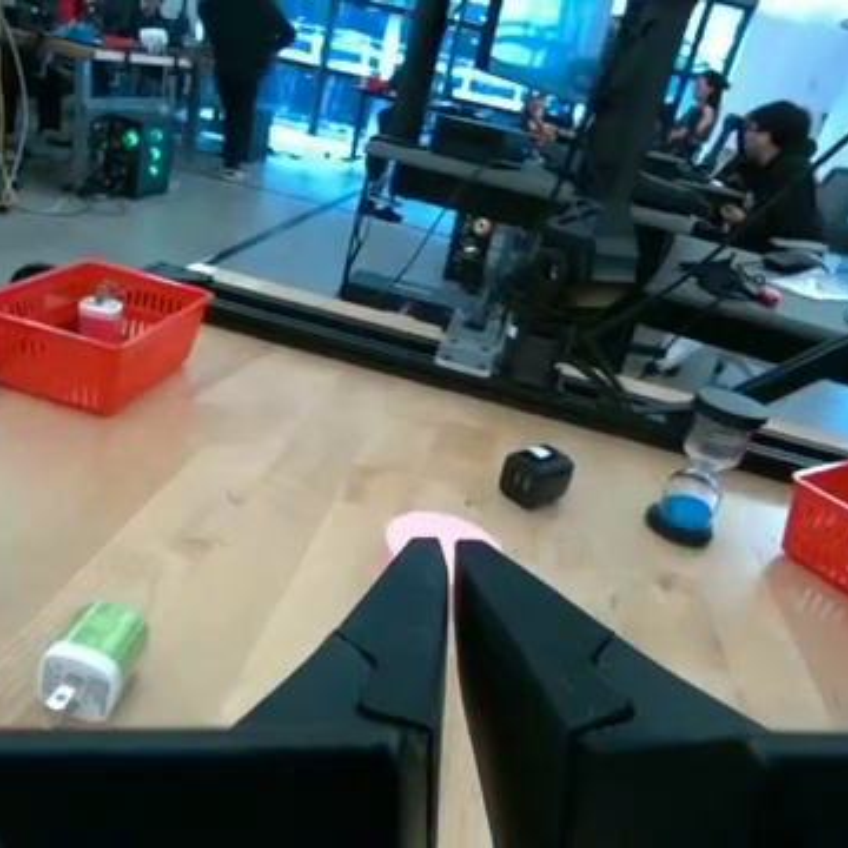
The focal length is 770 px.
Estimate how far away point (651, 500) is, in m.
0.565
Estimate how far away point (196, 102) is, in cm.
534.8
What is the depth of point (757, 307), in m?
0.954
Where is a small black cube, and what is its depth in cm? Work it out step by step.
Pixel: (535, 477)
Edge pixels: (502, 465), (567, 487)
Apparent size = √((567 - 502)² + (487 - 465)²) = 69 px
Real size ≈ 4.6 cm
Depth = focal length · real size / apparent size = 770 · 4.6 / 69 = 51.3 cm
